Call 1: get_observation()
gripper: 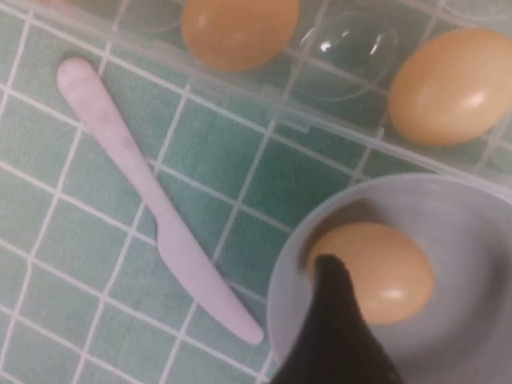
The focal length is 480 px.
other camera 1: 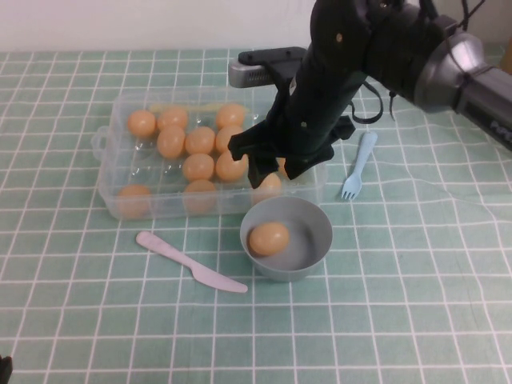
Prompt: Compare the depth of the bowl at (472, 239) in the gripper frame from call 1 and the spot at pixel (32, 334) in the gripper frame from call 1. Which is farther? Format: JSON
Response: {"value": "spot at pixel (32, 334) in the gripper frame from call 1"}

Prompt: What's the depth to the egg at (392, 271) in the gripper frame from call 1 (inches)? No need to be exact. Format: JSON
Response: {"value_in": 8}

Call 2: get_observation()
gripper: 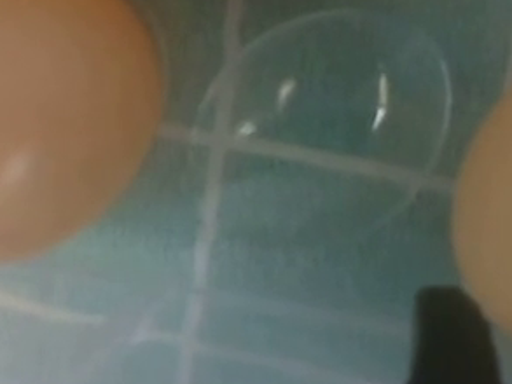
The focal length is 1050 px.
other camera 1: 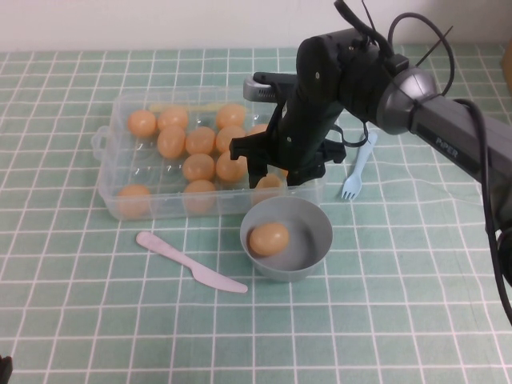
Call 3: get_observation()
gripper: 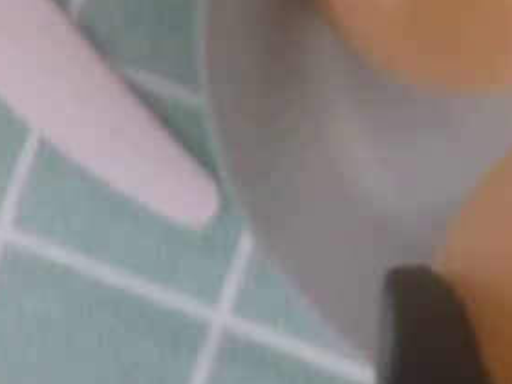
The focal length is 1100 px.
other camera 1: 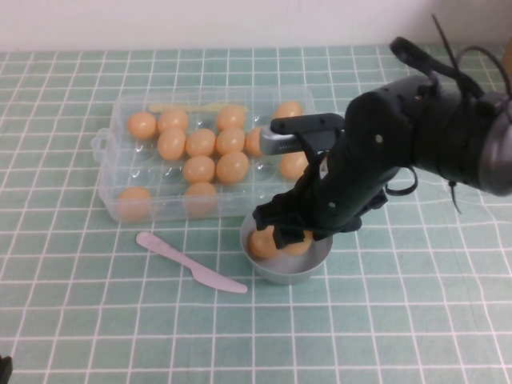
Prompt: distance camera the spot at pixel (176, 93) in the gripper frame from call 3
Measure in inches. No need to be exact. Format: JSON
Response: {"value_in": 8}

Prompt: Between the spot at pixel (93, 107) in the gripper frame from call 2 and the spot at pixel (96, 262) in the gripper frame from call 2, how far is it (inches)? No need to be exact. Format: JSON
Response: {"value_in": 2}

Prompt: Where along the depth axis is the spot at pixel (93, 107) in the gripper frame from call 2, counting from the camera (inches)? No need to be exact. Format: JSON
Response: {"value_in": 6}

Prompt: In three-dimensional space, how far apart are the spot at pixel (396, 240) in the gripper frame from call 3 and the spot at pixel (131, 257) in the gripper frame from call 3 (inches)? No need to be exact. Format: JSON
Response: {"value_in": 2}

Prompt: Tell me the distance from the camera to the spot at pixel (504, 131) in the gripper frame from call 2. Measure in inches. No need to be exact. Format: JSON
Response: {"value_in": 5}

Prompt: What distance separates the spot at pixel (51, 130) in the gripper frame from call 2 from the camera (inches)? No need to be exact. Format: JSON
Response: {"value_in": 6}

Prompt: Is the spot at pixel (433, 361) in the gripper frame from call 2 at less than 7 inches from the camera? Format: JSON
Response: {"value": true}

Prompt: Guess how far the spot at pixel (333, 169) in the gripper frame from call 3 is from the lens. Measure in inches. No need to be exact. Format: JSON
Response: {"value_in": 8}

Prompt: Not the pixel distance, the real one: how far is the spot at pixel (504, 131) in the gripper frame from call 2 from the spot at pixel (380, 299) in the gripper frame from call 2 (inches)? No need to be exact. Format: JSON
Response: {"value_in": 2}

